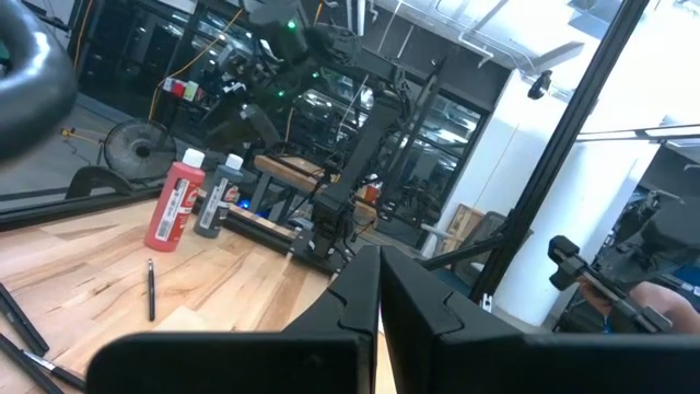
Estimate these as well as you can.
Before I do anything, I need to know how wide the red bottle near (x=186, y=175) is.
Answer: Looks like 4.9 centimetres.
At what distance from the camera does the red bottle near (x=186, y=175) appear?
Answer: 53.4 centimetres.
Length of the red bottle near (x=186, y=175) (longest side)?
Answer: About 16.8 centimetres, I think.
